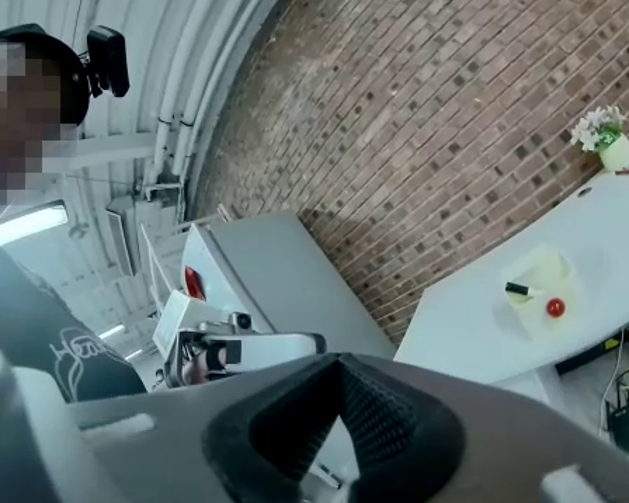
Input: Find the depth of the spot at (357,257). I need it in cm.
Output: 107.1 centimeters
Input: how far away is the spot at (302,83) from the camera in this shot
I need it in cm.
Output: 93.0 centimeters
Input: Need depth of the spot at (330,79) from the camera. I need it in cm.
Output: 83.6 centimeters
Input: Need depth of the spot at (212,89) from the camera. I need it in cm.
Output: 112.4 centimeters
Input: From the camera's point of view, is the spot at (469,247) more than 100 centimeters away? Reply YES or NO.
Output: NO
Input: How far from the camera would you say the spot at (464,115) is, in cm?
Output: 57.8 centimeters
